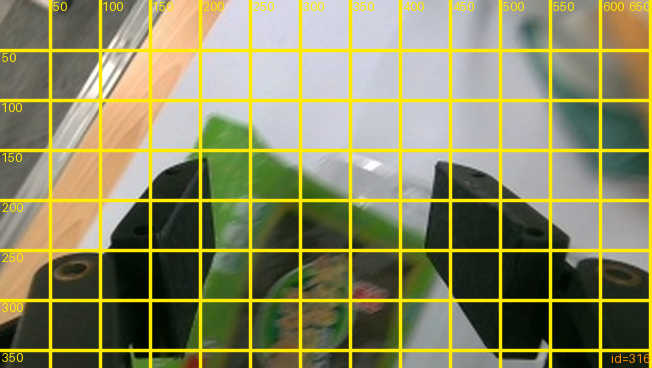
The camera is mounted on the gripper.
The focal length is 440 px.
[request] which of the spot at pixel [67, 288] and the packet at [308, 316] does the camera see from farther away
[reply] The packet at [308, 316].
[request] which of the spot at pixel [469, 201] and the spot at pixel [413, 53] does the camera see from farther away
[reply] The spot at pixel [413, 53].
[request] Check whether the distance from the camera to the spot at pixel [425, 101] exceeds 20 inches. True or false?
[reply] False.
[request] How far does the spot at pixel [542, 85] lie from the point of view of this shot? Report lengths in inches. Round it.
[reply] 10 inches.
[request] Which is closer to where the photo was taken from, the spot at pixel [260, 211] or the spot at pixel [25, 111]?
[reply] The spot at pixel [260, 211].
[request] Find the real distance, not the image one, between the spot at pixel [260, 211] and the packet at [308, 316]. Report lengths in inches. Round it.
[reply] 2 inches.
